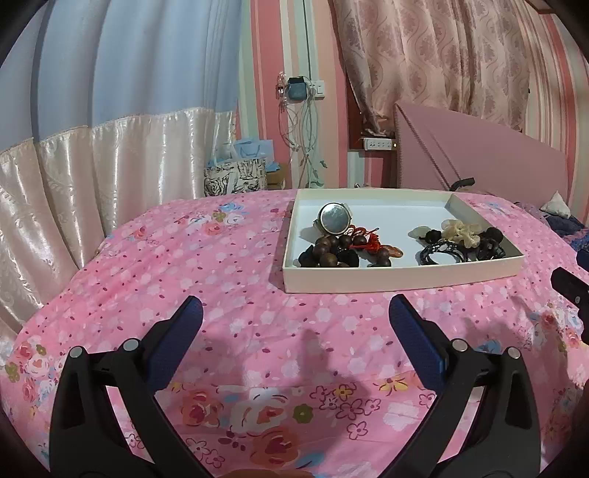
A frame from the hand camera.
- For the cream scrunchie to end up at the round-faced watch, does it shift right or left?
A: left
B: right
- A
- The camera is staying still. Which way should the shallow white tray at column 401, row 280 move so it's centred from side to side in the photo?
A: left
B: right
- A
- If the gripper fingers can only open to 7 centimeters, is the round-faced watch too wide to fit between them?
A: No
B: Yes
- A
